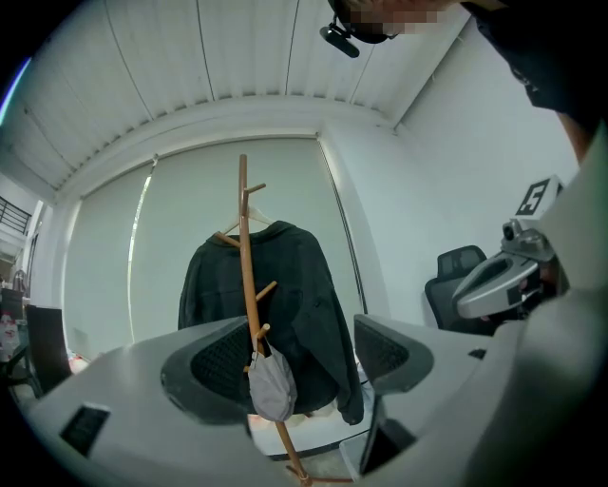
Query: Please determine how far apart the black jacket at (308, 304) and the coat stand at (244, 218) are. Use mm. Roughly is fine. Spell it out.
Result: Three hundred fifty-eight millimetres
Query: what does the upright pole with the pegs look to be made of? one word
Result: wood
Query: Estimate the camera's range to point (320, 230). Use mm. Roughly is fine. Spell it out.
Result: One thousand eighty-six millimetres
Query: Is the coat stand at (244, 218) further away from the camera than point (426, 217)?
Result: No
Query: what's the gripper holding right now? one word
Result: nothing
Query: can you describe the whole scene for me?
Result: it's a fisheye view of a room with white walls and a ribbed white ceiling. a dark jacket and a small grey bag hang on a branching stand in front of pale blinds, with the gripper's jaws at the bottom. there's a dark chair off to the right, and part of a person at the top right.
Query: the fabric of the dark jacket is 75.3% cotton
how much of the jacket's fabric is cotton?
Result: the jacket's fabric is 75.3% cotton.
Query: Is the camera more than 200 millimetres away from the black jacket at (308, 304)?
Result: Yes
